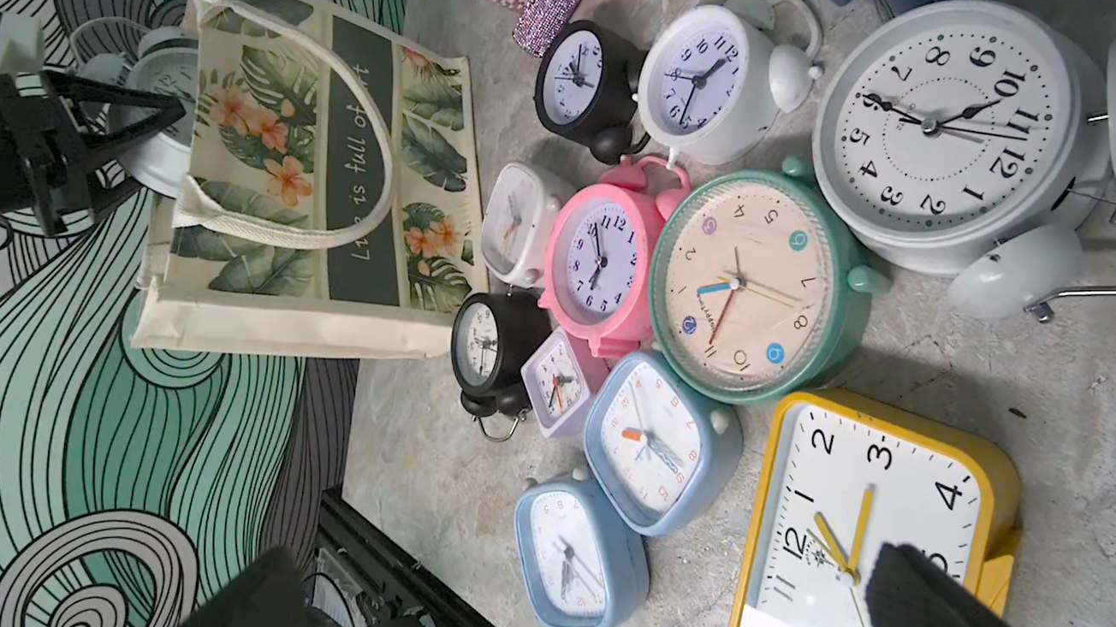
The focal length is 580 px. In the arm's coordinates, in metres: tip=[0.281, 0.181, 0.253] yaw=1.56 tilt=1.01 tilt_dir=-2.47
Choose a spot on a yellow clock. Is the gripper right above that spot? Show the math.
Yellow clock: pixel (871, 476)
Where the gripper would land: (953, 480)
Error right in the picture ≈ -0.034 m
Error up in the picture ≈ -0.001 m
Picture right, in the arm's axes = (cos(yaw), sin(yaw)) = (cos(1.56), sin(1.56)) = (0.011, 1.000)
Picture up, in the arm's axes = (-sin(yaw), cos(yaw)) = (-1.000, 0.011)
Move = error right × picture right + error up × picture up = -0.034 × (0.011, 1.000) + (-0.001) × (-1.000, 0.011) = (0.001, -0.034) m
Goal = tip + move = (0.281, 0.181) + (0.001, -0.034) = (0.282, 0.147) m
Length of the move = √(0.001² + (-0.034)²) = 0.034 m
Lined up (within 0.02 m)? 0.034 ≥ 0.02, so no
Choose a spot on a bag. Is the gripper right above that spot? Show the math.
Bag: pixel (306, 251)
Where the gripper would land: (953, 480)
Error right in the picture ≈ -0.398 m
Error up in the picture ≈ 0.139 m
Picture right, in the arm's axes = (cos(yaw), sin(yaw)) = (cos(1.56), sin(1.56)) = (0.011, 1.000)
Picture up, in the arm's axes = (-sin(yaw), cos(yaw)) = (-1.000, 0.011)
Move = error right × picture right + error up × picture up = -0.398 × (0.011, 1.000) + 0.139 × (-1.000, 0.011) = (-0.143, -0.396) m
Goal = tip + move = (0.281, 0.181) + (-0.143, -0.396) = (0.138, -0.215) m
Length of the move = √((-0.143)² + (-0.396)²) = 0.421 m
Lined up (within 0.02 m)? 0.421 ≥ 0.02, so no
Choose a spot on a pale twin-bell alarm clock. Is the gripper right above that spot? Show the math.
Pale twin-bell alarm clock: pixel (717, 79)
Where the gripper would land: (953, 480)
Error right in the picture ≈ -0.095 m
Error up in the picture ≈ 0.213 m
Picture right, in the arm's axes = (cos(yaw), sin(yaw)) = (cos(1.56), sin(1.56)) = (0.011, 1.000)
Picture up, in the arm's axes = (-sin(yaw), cos(yaw)) = (-1.000, 0.011)
Move = error right × picture right + error up × picture up = -0.095 × (0.011, 1.000) + 0.213 × (-1.000, 0.011) = (-0.214, -0.093) m
Goal = tip + move = (0.281, 0.181) + (-0.214, -0.093) = (0.067, 0.088) m
Length of the move = √((-0.214)² + (-0.093)²) = 0.233 m
Lined up (within 0.02 m)? 0.233 ≥ 0.02, so no
